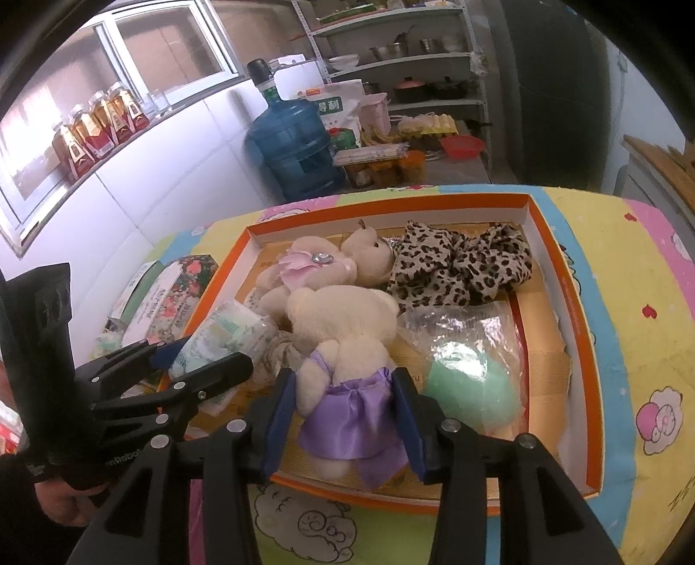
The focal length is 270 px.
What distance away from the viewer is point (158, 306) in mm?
208

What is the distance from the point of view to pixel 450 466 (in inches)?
2.21

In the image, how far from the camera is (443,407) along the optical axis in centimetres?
10.2

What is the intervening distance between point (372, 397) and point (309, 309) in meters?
0.057

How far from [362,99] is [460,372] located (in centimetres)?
130.3

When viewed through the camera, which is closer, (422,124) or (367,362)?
(367,362)

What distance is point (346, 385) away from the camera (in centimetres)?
10.7

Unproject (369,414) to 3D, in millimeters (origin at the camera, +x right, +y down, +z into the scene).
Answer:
(9, 52, 98)

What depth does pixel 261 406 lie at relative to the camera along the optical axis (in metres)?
0.085

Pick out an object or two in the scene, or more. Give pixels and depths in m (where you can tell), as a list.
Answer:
- bench (617, 278)
- orange box (565, 278): 0.133 m
- bagged green sponge (471, 376): 0.101 m
- purple-skirted bear (342, 347): 0.120 m
- pink-bowed bear (321, 269): 0.174 m
- leopard-print cloth (460, 265): 0.158 m

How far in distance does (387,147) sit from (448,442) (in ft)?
3.103

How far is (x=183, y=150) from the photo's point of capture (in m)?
0.601

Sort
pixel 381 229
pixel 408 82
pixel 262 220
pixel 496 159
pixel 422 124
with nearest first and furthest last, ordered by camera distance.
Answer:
pixel 381 229, pixel 262 220, pixel 422 124, pixel 408 82, pixel 496 159

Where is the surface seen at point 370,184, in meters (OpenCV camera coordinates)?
(0.084, -0.352, 0.919)

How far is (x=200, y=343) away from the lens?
159 millimetres

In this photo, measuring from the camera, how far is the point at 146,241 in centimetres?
51.9

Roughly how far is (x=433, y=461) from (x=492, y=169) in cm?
215.7

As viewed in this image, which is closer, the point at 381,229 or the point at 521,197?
the point at 521,197
